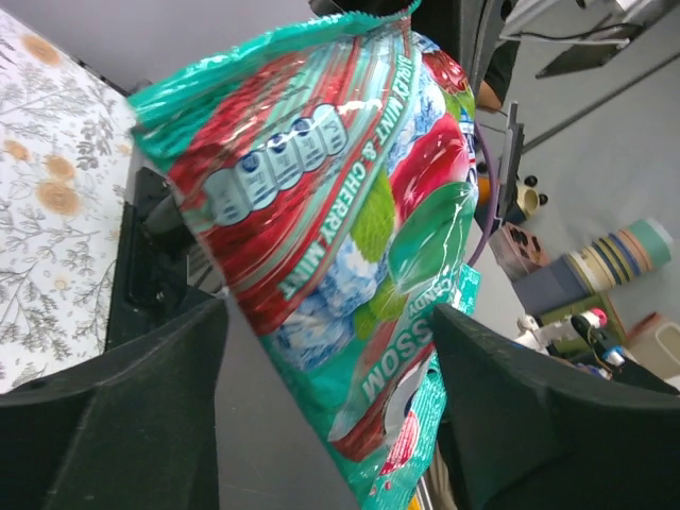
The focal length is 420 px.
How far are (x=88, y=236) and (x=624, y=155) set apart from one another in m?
2.674

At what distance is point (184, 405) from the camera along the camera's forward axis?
10.6 centimetres

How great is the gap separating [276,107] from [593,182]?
2.671m

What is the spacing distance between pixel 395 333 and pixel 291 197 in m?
0.053

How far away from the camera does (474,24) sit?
0.559ft

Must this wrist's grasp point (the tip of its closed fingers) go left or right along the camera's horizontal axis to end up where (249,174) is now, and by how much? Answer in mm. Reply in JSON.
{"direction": "left", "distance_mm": 19}

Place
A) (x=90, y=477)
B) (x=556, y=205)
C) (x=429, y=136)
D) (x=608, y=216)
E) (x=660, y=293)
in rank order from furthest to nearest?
(x=556, y=205) > (x=608, y=216) > (x=660, y=293) > (x=429, y=136) > (x=90, y=477)

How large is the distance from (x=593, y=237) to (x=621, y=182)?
0.340 meters

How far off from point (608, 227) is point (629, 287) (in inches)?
13.24

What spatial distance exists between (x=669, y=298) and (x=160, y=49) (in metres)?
2.403

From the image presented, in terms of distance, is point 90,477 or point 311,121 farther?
point 311,121

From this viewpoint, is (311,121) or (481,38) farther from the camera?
(481,38)

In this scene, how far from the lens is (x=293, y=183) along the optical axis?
11.1cm

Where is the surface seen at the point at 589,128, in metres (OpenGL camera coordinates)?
(1.494, 0.759, -2.390)

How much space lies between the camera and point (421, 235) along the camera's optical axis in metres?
0.132

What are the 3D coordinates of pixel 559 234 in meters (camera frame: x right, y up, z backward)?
(1.278, 0.138, -2.322)

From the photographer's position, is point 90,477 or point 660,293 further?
point 660,293

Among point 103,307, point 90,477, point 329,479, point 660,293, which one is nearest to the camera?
point 90,477

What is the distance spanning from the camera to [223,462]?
15.94 inches

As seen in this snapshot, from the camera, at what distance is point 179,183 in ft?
0.333

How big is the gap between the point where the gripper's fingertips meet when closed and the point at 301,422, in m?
0.427

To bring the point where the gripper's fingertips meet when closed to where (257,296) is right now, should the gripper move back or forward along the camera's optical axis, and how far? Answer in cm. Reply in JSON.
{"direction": "back", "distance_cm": 3.5}

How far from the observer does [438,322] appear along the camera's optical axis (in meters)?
0.133

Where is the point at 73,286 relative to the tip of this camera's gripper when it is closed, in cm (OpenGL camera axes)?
(-23.0, -0.7, -22.1)

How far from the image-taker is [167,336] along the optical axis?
0.340 feet

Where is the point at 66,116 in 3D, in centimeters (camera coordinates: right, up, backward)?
(-29.9, 16.1, -46.5)

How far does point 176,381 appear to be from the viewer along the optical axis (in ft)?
0.331
